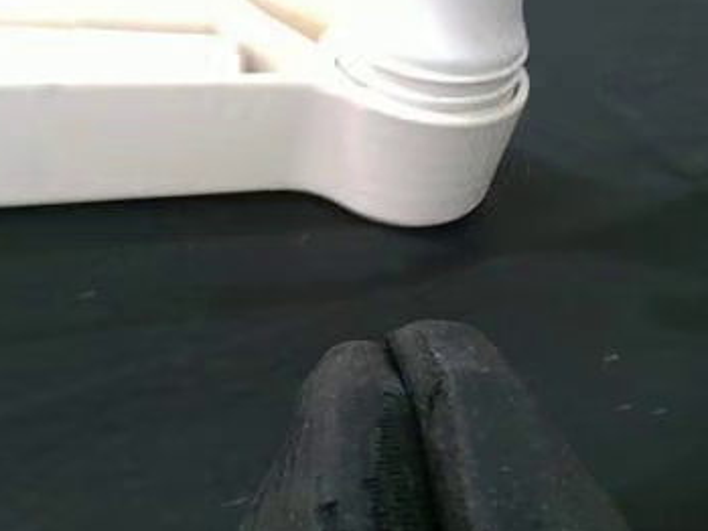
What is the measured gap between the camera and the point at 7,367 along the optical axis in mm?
200

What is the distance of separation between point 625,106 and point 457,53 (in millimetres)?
148

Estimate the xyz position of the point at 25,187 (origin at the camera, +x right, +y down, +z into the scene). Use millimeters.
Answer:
(-92, -22, 232)

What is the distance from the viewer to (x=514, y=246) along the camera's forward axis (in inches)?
10.27

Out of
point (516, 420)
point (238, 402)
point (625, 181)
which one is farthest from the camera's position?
point (625, 181)

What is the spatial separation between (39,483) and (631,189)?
220 millimetres

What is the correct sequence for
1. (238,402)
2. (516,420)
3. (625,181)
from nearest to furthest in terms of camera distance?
(516,420)
(238,402)
(625,181)

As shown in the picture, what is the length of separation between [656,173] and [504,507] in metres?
0.271

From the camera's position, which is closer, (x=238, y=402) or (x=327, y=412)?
(x=327, y=412)

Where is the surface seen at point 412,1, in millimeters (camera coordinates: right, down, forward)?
(16, -68, 216)

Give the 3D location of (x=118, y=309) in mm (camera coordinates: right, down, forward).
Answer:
(-62, 12, 219)

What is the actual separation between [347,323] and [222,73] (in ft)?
0.251

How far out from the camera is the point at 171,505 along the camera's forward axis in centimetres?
18.0

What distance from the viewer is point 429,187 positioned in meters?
0.247

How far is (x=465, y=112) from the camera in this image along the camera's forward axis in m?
0.232

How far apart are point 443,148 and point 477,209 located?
4.2 cm

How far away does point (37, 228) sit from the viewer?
23.6cm

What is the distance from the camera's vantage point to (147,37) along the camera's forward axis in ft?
0.836

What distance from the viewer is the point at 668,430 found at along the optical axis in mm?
217

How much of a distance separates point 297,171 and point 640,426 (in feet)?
0.402

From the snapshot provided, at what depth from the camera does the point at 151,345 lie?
8.32 inches

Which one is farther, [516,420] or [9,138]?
[9,138]
